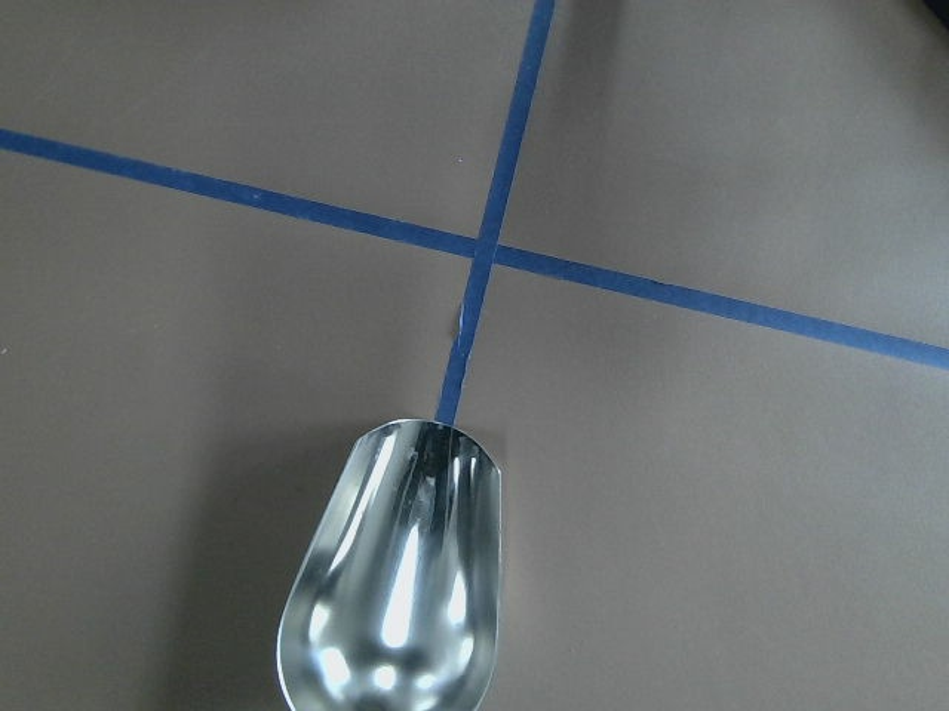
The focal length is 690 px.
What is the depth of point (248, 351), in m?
0.343
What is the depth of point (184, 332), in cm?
34.3
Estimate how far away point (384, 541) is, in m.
0.319
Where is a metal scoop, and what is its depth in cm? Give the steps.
Location: (390, 613)
Endpoints: (301, 564), (498, 566)
Apparent size = sqrt((498 - 301)**2 + (566 - 564)**2) = 197 px
Real size ~ 9.2 cm
Distance = focal length * real size / apparent size = 690 * 9.2 / 197 = 32.2 cm
